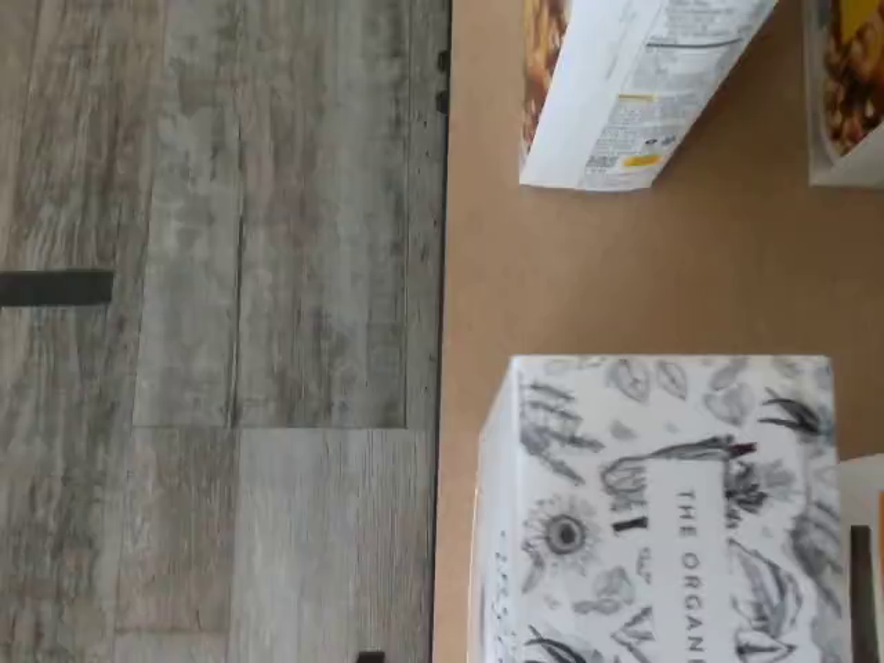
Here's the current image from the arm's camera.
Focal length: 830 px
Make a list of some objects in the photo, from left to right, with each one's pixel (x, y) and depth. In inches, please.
1. white snack package: [613, 87]; 10.8 in
2. white patterned box: [630, 508]; 6.3 in
3. white snack package: [844, 39]; 13.2 in

